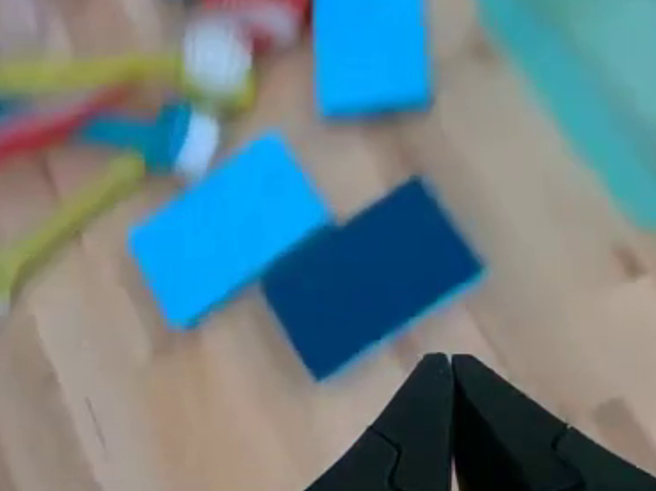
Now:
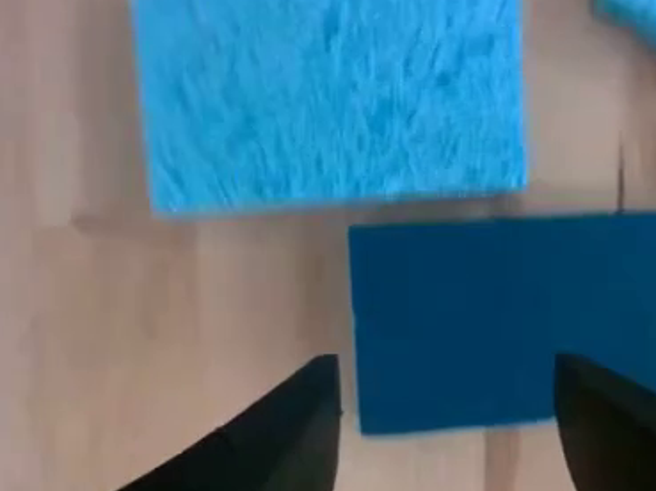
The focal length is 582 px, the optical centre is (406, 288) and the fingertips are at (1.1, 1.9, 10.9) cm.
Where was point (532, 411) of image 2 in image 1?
[403, 314]
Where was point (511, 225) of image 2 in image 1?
[336, 234]
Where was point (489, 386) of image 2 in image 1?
[372, 314]
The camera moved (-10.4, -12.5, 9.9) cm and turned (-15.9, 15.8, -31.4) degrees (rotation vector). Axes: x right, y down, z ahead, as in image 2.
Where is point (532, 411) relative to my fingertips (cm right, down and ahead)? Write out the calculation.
In image 1: (403, 314)
Lens distortion: small
Without the rotation = (403, 314) rotated by (15.9, -15.8, 31.4) degrees = (275, 104)
Shift in y = 104 - 411 = -307 px
Pixels from centre = 104 - 288 = -184 px
Depth = (focal length · move down - pixels from centre · move ahead) / shift = (582 · (-12.5) - (-184) · 9.9) / (-307) = (-7275 - (-1821.6)) / (-307) = -5453.4 / (-307) = 17.8 cm
Right of the camera = (x - centre x) · depth / focal length = (532 - 406) · 17.8 / 582 = 3.9 cm
Down from the camera = (y - centre y) · depth / focal length = (411 - 288) · 17.8 / 582 = 3.8 cm
From the fingertips = (right, down, depth) - fingertips = (3.9, 3.8, 17.8) - (1.1, 1.9, 10.9) = (2.8, 1.9, 6.9) cm
Between the fingers? no
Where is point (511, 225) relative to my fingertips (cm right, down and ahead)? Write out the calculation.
In image 1: (336, 234)
Lens distortion: small
Without the rotation = (336, 234) rotated by (15.9, -15.8, 31.4) degrees = (252, -21)
Shift in x = 252 - 511 = -259 px
Pixels from centre = 252 - 406 = -154 px
Depth = (focal length · move right - pixels from centre · move ahead) / shift = (582 · (-10.4) - (-154) · 9.9) / (-259) = (-6052.8 - (-1524.6)) / (-259) = -4528.2 / (-259) = 17.5 cm
Right of the camera = (x - centre x) · depth / focal length = (511 - 406) · 17.5 / 582 = 3.2 cm
Down from the camera = (y - centre y) · depth / focal length = (225 - 288) · 17.5 / 582 = -1.9 cm
From the fingertips = (right, down, depth) - fingertips = (3.2, -1.9, 17.5) - (1.1, 1.9, 10.9) = (2.1, -3.8, 6.6) cm
Between the fingers? no
